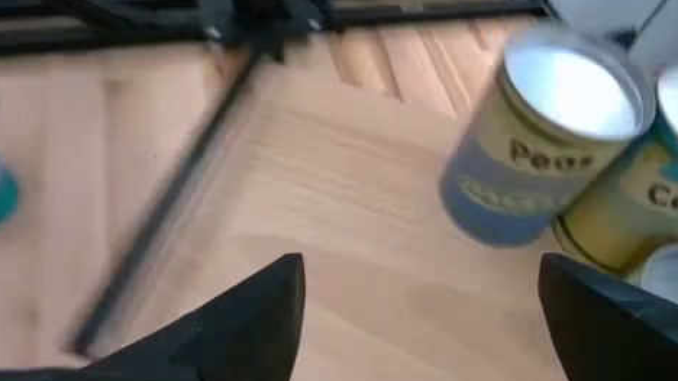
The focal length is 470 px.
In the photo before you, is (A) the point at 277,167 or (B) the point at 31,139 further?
(B) the point at 31,139

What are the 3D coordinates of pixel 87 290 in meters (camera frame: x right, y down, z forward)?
(-0.188, 0.075, 0.372)

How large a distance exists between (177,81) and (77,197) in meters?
0.149

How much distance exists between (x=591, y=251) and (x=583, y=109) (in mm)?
94

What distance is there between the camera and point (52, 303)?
36.5 centimetres

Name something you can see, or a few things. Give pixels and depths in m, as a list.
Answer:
- cans (548,144): 0.184 m

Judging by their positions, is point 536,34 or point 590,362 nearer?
point 590,362

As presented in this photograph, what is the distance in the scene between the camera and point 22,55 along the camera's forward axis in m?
0.487

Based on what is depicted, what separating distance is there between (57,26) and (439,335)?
1.586 feet

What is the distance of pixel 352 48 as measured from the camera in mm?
543

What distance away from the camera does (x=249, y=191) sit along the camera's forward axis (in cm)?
26.6

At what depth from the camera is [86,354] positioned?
0.188 m

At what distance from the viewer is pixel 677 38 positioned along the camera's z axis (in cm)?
212.9

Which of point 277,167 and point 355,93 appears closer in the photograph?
point 277,167

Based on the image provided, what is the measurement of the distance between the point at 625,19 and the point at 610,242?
2.504 meters

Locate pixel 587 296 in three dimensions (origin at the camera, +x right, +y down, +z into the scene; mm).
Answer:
(46, 19, 82)

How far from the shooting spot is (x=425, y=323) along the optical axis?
0.775 feet

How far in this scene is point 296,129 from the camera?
0.957 ft
